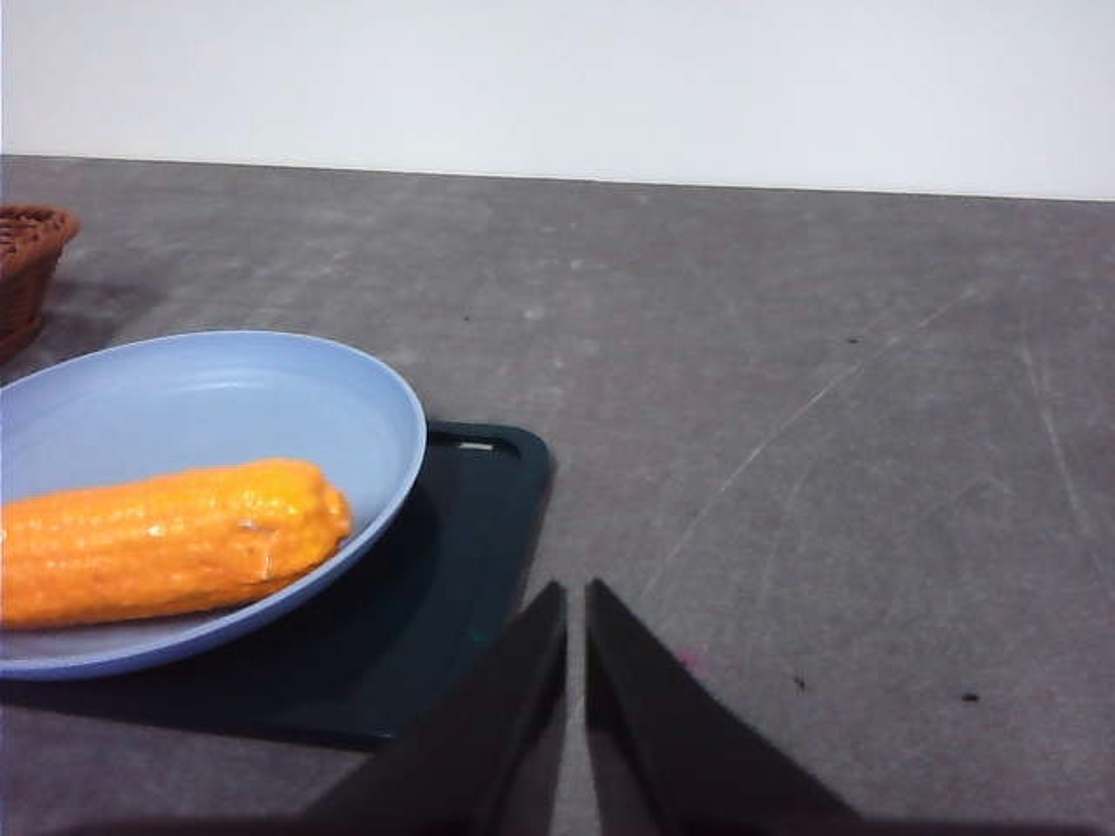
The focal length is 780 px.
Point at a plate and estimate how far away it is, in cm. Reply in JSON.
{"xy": [136, 410], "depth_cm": 36.5}
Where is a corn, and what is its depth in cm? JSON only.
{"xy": [202, 539], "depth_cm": 24.7}
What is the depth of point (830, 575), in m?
0.297
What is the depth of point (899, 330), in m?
0.470
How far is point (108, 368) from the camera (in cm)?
37.0
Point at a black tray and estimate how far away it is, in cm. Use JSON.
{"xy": [345, 669], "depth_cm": 25.4}
